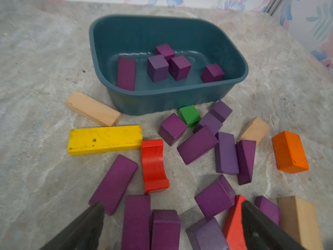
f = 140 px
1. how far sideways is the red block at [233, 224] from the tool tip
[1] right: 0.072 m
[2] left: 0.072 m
[1] right: 0.072 m
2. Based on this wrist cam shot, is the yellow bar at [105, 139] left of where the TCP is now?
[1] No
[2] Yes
[2] Yes
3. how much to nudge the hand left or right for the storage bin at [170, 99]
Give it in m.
Left: 0.004 m.
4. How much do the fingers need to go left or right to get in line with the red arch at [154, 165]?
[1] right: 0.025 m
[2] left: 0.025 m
[2] left: 0.025 m
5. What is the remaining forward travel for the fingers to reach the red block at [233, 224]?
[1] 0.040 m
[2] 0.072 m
[1] 0.040 m
